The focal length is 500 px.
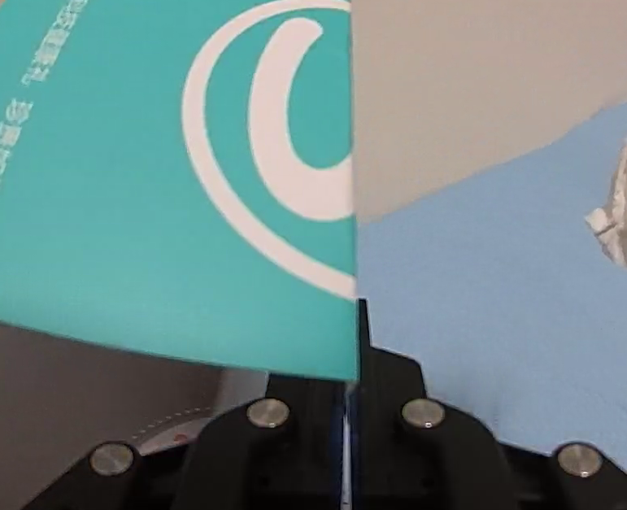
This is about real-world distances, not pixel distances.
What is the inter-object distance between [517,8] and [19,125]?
69.5 cm

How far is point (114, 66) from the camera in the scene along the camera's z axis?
7.1cm

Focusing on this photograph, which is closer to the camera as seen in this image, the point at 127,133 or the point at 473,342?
the point at 127,133

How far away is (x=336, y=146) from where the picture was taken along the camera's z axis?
7.7cm

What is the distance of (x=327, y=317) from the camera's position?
2.60 inches

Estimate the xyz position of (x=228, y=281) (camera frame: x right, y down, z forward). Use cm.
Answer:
(-1.1, 0.4, 6.4)

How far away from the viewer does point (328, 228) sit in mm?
71

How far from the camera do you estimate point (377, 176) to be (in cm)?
66.0

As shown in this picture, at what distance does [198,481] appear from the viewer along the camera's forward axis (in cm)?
6.7

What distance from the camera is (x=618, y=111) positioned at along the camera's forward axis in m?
0.76

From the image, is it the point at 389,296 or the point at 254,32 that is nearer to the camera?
the point at 254,32

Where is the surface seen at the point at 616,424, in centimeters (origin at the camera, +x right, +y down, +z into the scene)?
(27.6, 16.7, 38.5)

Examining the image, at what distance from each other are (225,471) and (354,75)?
559 mm

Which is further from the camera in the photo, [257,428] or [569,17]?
[569,17]

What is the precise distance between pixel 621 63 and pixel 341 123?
88.9 centimetres

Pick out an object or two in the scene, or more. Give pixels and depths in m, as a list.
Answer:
- teal carton (116, 152): 0.066 m

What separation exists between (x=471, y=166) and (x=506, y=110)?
100 millimetres

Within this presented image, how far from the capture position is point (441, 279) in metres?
0.58
